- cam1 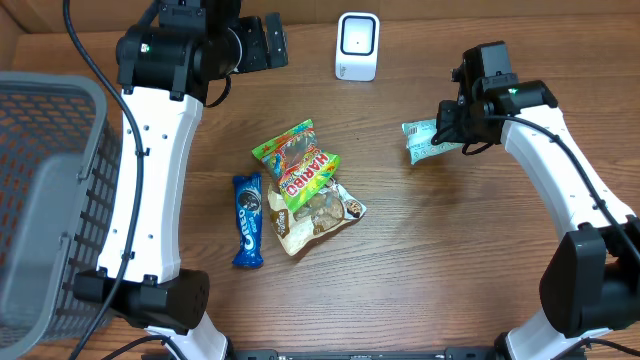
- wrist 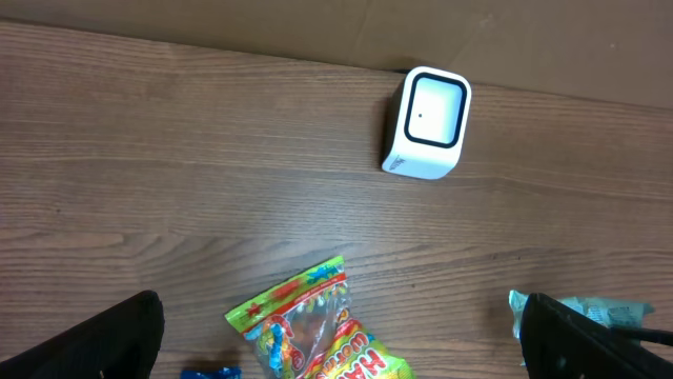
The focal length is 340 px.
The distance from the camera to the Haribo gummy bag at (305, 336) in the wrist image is 36cm.
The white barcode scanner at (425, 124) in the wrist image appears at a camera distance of 42cm.
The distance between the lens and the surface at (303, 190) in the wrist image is 44cm.
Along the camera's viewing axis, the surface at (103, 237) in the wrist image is 38cm out.
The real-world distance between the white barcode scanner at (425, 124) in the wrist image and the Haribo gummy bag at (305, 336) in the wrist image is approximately 28cm.
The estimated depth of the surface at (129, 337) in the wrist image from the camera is 8cm.
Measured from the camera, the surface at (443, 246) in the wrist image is 46cm away.
